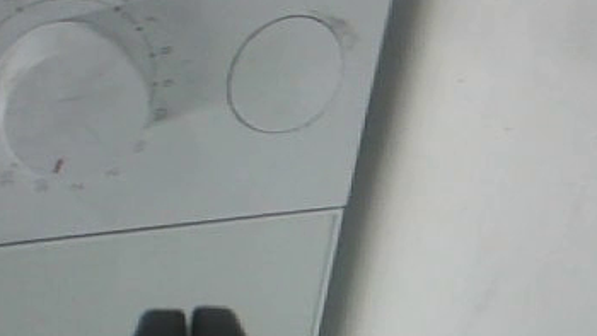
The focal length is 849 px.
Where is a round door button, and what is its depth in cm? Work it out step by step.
Position in the image: (284, 76)
Edge pixels: (284, 17), (284, 132)
Size in pixels = 132 − 17 = 115 px
Real size ≈ 3.4 cm
Distance from the camera = focal length × real size ÷ size in pixels = 849 × 3.4 ÷ 115 = 25.1 cm
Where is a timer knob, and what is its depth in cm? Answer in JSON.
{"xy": [75, 99], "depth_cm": 20.2}
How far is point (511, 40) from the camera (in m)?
0.218
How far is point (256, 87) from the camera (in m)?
0.235
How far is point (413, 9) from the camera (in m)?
0.257
